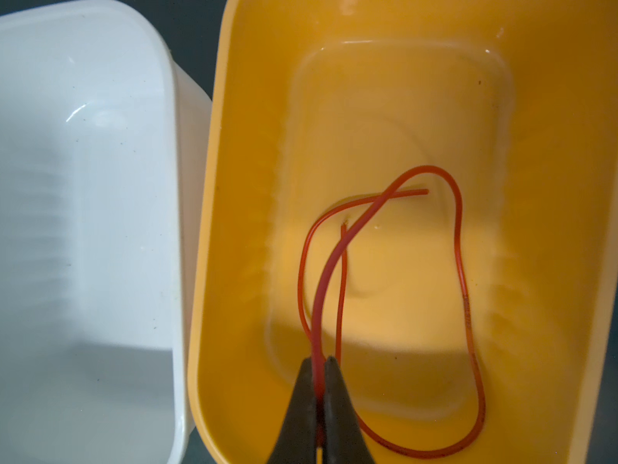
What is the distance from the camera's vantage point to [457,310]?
0.513ft

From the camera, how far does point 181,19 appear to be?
19.2 centimetres

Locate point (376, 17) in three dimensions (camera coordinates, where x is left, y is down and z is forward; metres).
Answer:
(-0.039, -0.115, 0.144)

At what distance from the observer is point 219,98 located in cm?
11.6

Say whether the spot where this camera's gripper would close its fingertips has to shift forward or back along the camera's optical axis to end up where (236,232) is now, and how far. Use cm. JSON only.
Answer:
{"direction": "forward", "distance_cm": 4.4}

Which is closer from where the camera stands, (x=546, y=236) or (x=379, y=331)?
(x=546, y=236)

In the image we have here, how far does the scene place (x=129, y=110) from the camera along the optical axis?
0.198 m

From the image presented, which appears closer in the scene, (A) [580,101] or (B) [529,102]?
(A) [580,101]

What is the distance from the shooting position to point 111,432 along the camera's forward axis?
0.591 ft

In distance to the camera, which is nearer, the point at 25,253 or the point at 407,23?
the point at 407,23

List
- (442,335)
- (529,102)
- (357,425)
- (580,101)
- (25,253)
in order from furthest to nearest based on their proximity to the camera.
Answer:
(25,253) > (442,335) > (529,102) > (580,101) > (357,425)

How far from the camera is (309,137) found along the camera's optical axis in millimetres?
170

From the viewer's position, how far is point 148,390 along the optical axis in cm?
20.0

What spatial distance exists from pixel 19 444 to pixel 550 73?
35.4 cm

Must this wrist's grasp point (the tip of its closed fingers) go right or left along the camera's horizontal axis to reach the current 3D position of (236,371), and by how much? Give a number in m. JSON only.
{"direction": "left", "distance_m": 0.043}

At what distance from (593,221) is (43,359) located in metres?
0.332

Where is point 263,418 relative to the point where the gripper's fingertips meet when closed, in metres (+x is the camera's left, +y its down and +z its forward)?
(0.027, 0.047, 0.050)

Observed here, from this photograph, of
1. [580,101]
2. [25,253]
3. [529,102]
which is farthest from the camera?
[25,253]

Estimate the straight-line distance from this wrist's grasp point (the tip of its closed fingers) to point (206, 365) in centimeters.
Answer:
6.4

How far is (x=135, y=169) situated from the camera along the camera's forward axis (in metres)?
0.202

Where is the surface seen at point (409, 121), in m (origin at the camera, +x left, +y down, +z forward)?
(-0.063, -0.065, 0.157)

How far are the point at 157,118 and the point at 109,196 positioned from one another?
70 millimetres

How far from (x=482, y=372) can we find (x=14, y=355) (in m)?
0.303

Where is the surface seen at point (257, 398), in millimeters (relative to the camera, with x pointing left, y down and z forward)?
(28, 87, 149)

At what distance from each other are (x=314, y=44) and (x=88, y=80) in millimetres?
158

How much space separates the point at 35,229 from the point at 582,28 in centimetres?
33.7

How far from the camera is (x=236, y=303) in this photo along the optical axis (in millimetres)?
148
